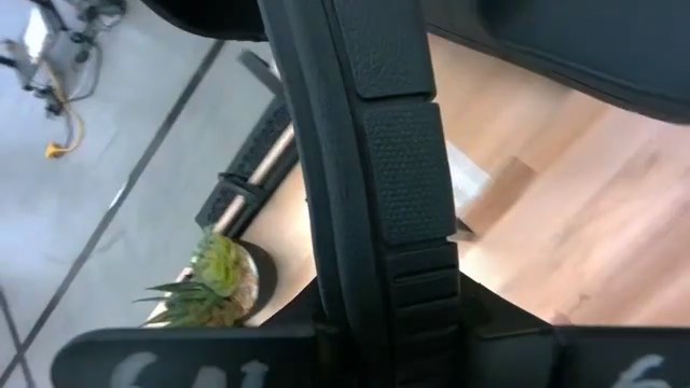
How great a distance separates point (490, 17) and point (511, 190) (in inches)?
7.62

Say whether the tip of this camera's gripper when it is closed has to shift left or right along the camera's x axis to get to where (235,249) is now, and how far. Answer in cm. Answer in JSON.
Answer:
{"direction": "left", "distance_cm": 14.0}

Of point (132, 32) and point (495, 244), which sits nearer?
point (495, 244)

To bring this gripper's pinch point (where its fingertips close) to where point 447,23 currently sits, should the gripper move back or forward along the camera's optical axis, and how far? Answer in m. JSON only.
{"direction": "forward", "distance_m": 0.088}

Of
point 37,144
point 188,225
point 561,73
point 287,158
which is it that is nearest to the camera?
point 561,73

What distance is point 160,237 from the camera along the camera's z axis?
1835 millimetres

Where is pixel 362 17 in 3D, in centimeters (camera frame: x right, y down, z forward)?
(0.2, -3.1, 6.1)

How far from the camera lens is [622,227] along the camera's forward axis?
0.981 feet

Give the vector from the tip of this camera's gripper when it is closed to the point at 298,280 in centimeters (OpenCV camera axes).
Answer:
(-7.3, 8.5, 32.5)

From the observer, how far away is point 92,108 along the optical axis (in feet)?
7.387

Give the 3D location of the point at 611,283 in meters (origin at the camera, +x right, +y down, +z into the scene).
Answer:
(0.228, 0.075, 0.298)

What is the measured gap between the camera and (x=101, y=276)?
79.62 inches

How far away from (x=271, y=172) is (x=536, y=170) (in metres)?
0.309

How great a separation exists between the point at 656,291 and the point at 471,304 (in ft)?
1.057

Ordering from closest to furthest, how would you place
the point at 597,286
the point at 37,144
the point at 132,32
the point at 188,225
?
the point at 597,286 → the point at 188,225 → the point at 132,32 → the point at 37,144

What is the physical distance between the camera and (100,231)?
6.803ft

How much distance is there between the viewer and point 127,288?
1.908 m

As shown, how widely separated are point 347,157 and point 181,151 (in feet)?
6.520

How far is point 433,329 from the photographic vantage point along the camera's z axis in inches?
2.51

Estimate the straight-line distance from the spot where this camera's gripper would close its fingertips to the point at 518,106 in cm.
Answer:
15.5

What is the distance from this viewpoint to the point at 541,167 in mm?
332

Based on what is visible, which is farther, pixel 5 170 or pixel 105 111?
pixel 5 170

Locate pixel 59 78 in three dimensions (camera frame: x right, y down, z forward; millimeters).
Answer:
(-2063, -854, 2467)

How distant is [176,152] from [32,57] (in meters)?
1.514

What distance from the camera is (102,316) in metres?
1.984

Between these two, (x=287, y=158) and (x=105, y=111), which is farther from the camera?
(x=105, y=111)
